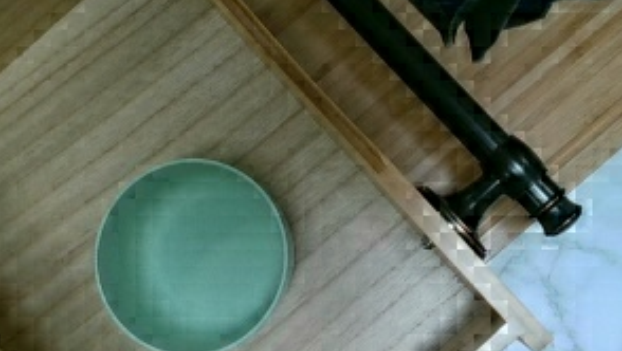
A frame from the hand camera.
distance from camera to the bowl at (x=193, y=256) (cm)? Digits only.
42.2
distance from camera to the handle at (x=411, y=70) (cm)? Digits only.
36.3
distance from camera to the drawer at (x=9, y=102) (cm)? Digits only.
45.4
